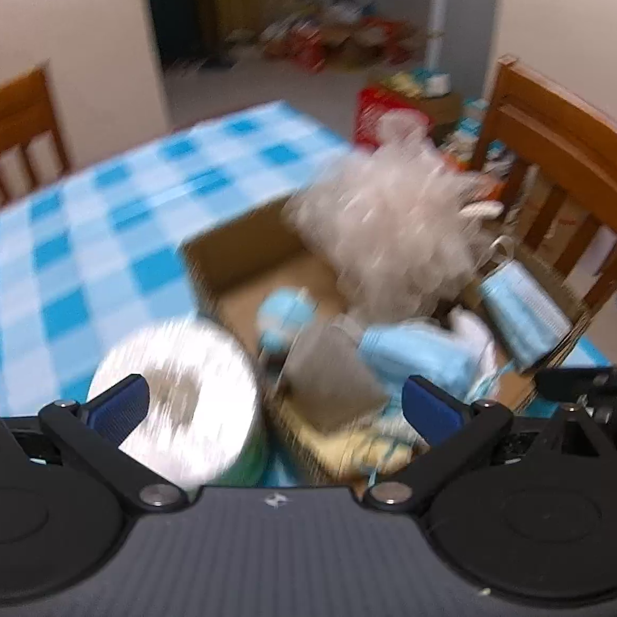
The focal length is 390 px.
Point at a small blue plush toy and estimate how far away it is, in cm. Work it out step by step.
Pixel: (287, 310)
Edge pixels: (261, 303), (298, 332)
Size in pixels = √((298 - 261)² + (332 - 303)²) = 47 px
Real size ≈ 3.4 cm
Distance from the camera = focal length × real size / size in pixels = 390 × 3.4 / 47 = 28.2 cm
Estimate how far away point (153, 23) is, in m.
2.923
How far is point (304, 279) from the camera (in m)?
0.358
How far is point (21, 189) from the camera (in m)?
1.681
